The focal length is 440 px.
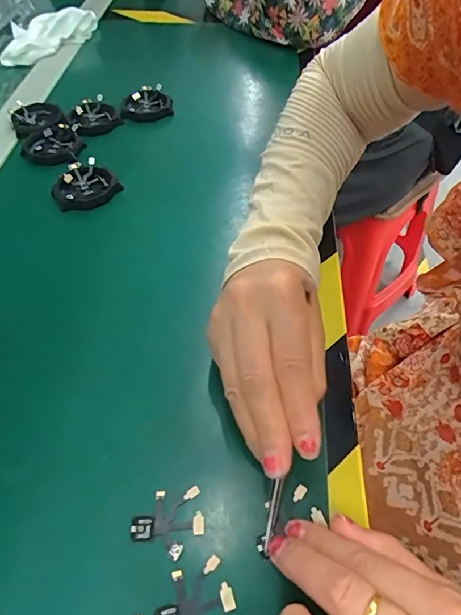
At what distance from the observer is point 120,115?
44.5 cm

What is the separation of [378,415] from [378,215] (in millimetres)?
591

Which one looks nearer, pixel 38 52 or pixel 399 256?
pixel 38 52

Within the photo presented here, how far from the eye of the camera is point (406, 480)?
0.340 metres

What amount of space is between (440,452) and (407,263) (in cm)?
93.0

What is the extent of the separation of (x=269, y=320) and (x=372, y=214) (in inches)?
28.26

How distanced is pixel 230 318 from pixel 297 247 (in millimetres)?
77

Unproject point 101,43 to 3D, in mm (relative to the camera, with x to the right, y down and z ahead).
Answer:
(-172, -353, 583)

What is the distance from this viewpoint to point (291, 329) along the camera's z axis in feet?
0.693

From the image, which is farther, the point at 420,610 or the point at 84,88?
the point at 84,88

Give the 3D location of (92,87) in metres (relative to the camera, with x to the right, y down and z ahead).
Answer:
(-0.177, -0.281, 0.558)

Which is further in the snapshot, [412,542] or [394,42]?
[412,542]

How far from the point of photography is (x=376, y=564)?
0.581 ft

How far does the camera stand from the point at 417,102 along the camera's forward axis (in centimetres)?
30.0

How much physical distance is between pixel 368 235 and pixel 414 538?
0.698 m

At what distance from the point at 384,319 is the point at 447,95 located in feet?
3.306

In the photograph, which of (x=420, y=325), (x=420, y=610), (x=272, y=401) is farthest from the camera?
(x=420, y=325)

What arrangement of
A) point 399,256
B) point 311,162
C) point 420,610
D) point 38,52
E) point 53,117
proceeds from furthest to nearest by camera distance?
1. point 399,256
2. point 38,52
3. point 53,117
4. point 311,162
5. point 420,610

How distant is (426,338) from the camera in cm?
39.5

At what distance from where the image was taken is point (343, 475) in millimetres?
230

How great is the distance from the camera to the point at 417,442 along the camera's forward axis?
339mm

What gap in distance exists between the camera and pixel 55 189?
37.3 cm

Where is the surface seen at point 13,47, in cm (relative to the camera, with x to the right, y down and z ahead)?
(-25.7, -30.8, 51.8)
